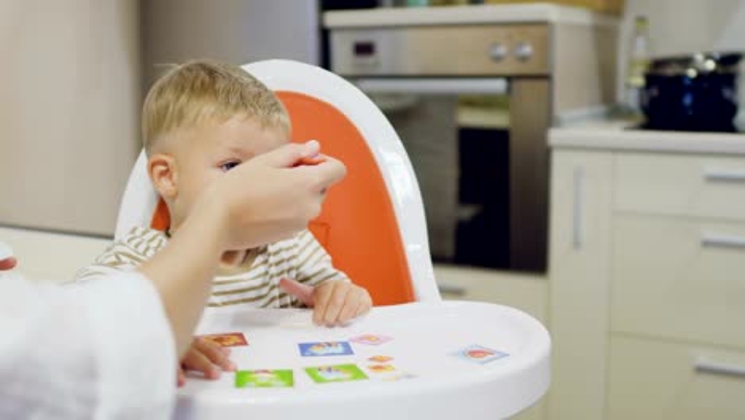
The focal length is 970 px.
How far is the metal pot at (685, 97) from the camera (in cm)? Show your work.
Opposite edges: (641, 92), (737, 92)
Actual size ≈ 23.1 cm
Apparent size = 737 - 641 = 96 px
Distance = focal length * actual size / apparent size = 970 * 23.1 / 96 = 233.4 cm
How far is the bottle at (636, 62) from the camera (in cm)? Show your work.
Opposite edges: (644, 15), (631, 108)
Actual size ≈ 26.9 cm
Apparent size = sqrt((644 - 631)^2 + (108 - 15)^2) = 94 px
Distance = focal length * actual size / apparent size = 970 * 26.9 / 94 = 277.6 cm
